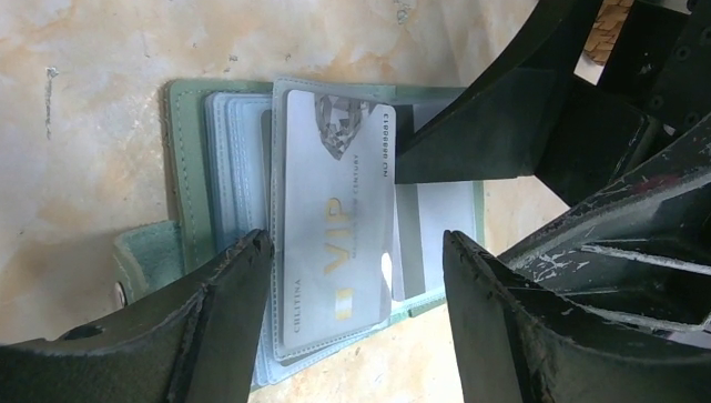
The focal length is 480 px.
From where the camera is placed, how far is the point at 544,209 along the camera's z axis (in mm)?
317

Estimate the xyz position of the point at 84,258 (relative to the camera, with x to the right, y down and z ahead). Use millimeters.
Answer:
(-73, 15, 128)

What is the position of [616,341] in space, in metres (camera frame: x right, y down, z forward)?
(0.038, 0.020, 0.070)

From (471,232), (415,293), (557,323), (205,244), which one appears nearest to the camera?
(557,323)

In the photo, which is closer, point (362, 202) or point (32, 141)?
point (32, 141)

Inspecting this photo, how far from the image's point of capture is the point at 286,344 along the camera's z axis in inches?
6.26

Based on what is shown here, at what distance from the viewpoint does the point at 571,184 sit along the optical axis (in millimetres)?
208

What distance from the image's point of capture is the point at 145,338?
0.07 m

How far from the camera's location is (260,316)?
0.14 m

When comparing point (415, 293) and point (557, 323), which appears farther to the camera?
point (415, 293)

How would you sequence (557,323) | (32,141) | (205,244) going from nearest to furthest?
(557,323) < (32,141) < (205,244)

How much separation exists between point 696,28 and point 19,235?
8.37 inches

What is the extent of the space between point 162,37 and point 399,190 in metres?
0.11

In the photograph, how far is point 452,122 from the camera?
0.19 metres

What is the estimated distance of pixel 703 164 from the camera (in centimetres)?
12.6

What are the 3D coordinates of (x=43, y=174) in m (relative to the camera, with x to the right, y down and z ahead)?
(-0.079, -0.007, 0.121)

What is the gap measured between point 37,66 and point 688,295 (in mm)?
203

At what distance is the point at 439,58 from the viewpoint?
0.758 feet

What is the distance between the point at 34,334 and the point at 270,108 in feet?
0.29

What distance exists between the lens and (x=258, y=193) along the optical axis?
153mm

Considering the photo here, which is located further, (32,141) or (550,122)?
(550,122)

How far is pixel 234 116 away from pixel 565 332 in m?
0.11

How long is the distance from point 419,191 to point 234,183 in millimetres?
98
